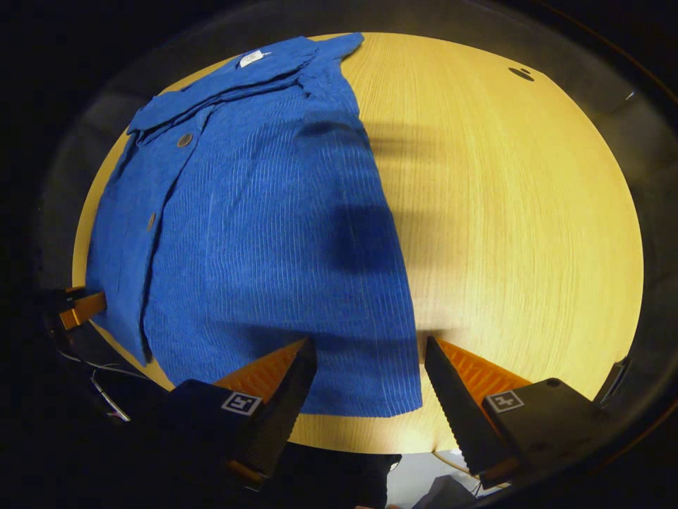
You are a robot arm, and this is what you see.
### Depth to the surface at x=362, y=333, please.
127 mm

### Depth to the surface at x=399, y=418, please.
119 mm

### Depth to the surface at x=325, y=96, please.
166 mm

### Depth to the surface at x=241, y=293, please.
139 mm

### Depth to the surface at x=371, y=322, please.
128 mm

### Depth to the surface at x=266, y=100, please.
181 mm

